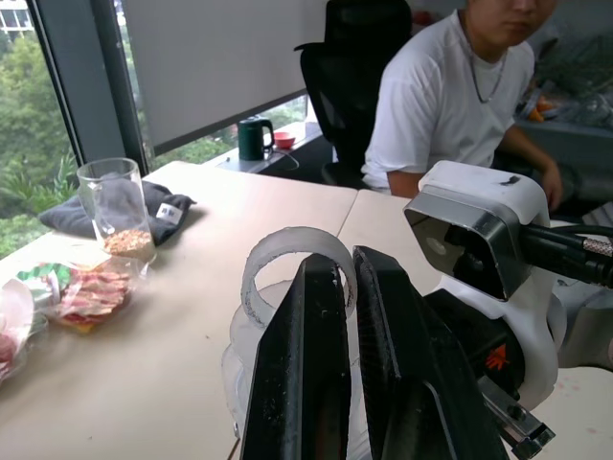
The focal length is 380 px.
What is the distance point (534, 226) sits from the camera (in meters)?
0.13

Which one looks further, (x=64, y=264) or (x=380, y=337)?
(x=64, y=264)

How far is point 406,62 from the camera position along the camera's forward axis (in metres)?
0.83

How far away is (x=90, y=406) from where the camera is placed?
30.9 cm

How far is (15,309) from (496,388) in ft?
1.30

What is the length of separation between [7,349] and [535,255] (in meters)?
0.41

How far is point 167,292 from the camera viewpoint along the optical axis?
427mm

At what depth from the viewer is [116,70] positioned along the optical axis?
0.88 m

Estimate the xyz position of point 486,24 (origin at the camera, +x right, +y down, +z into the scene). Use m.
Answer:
(0.378, -0.441, 0.792)

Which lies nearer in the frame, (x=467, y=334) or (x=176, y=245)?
(x=467, y=334)

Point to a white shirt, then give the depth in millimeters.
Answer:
[451,95], 851 millimeters

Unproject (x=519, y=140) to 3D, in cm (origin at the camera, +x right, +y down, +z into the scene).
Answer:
(59.6, -25.8, 105.4)

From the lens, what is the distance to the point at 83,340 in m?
0.37

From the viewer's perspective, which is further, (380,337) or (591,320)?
(591,320)

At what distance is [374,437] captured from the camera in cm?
6.8

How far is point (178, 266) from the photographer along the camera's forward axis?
1.534 ft

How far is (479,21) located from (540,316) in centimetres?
85.3

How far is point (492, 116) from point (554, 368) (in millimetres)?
918
